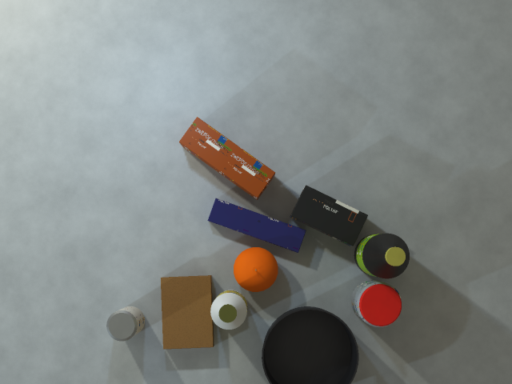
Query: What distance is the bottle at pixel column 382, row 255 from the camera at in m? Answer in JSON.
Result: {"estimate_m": 1.73}
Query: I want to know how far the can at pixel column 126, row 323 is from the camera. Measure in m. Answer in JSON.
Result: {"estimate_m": 1.83}
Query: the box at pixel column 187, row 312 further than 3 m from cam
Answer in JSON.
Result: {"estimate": false}
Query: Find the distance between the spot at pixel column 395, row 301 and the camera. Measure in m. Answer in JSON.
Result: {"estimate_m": 1.83}
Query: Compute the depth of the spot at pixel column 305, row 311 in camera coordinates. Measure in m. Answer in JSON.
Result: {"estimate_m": 1.96}
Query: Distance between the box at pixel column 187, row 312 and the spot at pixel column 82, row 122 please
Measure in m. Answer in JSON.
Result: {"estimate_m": 0.40}
